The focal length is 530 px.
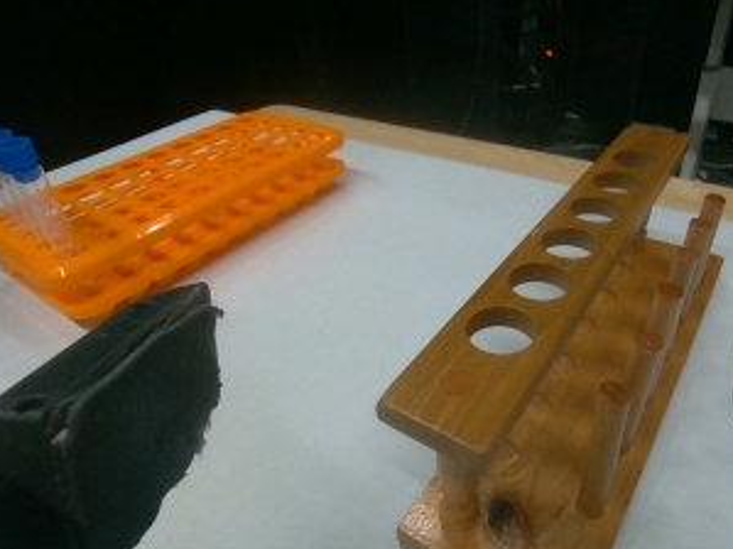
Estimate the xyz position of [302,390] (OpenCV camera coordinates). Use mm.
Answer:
(-32, 59, 276)

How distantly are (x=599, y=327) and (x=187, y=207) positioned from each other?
0.266m

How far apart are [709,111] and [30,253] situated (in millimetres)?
1681

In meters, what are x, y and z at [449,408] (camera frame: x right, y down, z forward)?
(0.023, 0.037, 0.146)

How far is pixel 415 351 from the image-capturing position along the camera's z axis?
28.9 cm

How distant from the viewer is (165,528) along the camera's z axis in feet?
0.736

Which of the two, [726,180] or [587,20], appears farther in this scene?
[587,20]

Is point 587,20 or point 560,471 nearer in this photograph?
point 560,471

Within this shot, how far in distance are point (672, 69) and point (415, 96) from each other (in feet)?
2.972

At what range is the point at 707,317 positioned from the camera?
0.278 m

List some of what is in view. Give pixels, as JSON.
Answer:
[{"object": "wooden rack", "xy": [552, 285]}]

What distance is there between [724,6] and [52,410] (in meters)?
1.694

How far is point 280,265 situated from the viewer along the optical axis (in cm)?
37.7

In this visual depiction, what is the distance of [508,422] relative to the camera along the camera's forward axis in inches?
5.57

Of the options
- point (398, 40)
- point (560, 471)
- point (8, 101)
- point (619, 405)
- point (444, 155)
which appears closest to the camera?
point (619, 405)

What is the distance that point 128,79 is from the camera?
122.0 centimetres

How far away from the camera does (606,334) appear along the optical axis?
0.257 metres

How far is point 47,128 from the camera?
3.615 ft
